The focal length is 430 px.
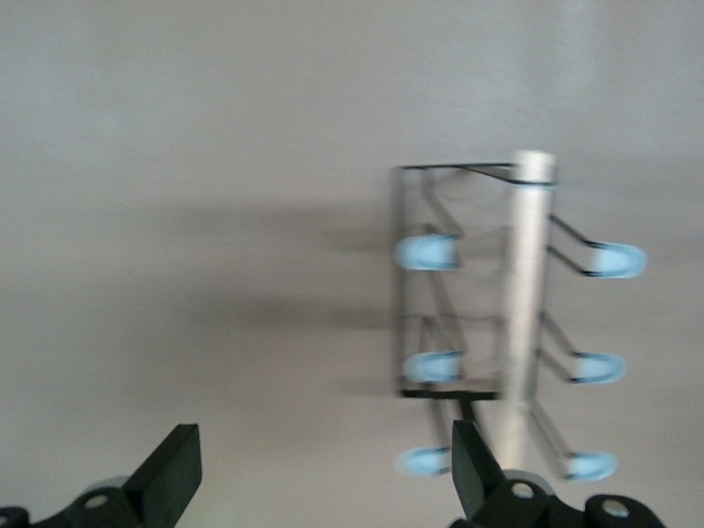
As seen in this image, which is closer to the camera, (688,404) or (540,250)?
(540,250)

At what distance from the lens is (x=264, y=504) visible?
502 mm

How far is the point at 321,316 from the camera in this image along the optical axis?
1.397 ft

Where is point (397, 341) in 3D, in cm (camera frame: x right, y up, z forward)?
(4.2, -7.2, 42.4)

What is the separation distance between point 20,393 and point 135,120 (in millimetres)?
355

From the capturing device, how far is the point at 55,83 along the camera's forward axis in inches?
15.27

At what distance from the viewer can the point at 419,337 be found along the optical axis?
1.379 feet

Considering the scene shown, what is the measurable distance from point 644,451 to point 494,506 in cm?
44.2

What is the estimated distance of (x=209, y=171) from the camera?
0.396 meters

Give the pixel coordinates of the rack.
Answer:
[517, 319]

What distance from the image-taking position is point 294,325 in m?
0.431

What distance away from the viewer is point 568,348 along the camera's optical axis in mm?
408

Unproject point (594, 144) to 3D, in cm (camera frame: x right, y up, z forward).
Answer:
(20.1, 10.4, 35.5)

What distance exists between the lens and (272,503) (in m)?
0.500

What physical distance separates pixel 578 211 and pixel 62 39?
1.579ft

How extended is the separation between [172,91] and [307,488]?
440 millimetres

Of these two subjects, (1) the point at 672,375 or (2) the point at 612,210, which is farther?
(1) the point at 672,375

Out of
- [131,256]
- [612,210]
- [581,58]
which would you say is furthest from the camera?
[131,256]
